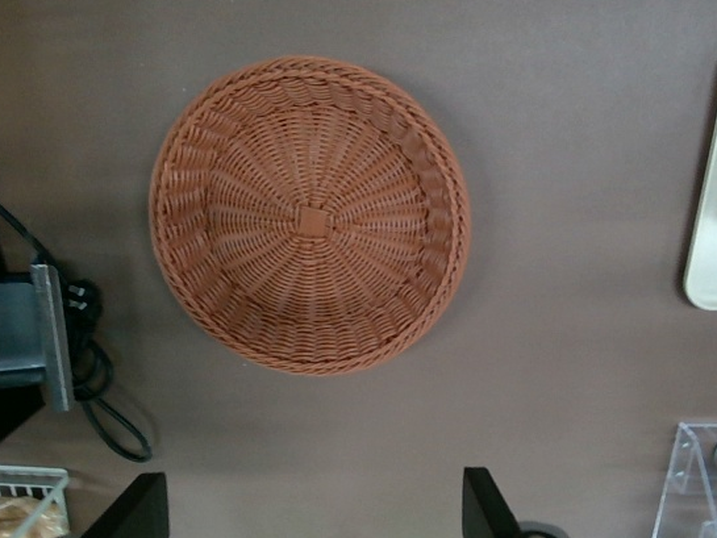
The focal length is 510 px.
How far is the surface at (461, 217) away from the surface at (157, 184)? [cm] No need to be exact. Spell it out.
twenty-seven centimetres

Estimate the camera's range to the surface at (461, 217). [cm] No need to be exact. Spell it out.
forty-six centimetres

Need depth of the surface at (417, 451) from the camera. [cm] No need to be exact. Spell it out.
sixty centimetres

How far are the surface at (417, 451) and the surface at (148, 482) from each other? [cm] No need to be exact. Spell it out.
fifty centimetres

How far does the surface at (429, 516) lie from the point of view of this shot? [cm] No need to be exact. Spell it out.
sixty-two centimetres

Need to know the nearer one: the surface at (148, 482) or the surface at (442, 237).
the surface at (148, 482)

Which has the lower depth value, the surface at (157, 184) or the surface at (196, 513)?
the surface at (157, 184)

